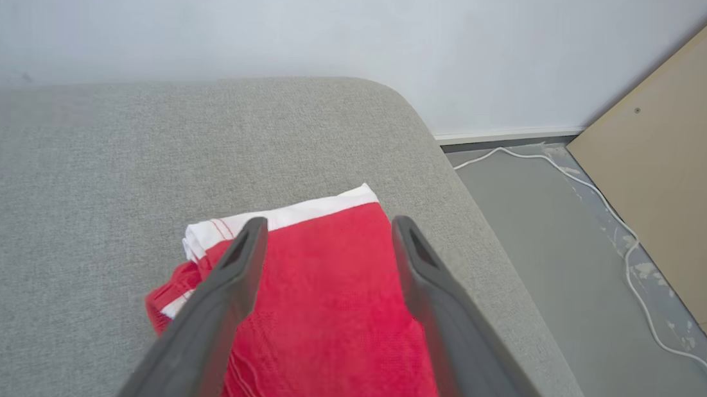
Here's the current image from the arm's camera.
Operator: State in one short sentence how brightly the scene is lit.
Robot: The scene is brightly and fairly evenly lit.
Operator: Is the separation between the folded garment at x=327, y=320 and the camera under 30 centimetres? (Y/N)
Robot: Y.
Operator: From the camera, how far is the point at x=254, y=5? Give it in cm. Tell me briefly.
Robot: 37.4 centimetres from the camera.
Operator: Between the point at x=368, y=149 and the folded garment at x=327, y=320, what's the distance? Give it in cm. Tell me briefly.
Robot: Approximately 18.5 centimetres.
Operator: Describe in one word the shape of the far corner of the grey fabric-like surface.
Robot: Rounded
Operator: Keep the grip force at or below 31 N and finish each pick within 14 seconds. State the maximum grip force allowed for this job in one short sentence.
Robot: The maximum grip force allowed is 31 N.
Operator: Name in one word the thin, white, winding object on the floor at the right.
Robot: Cable
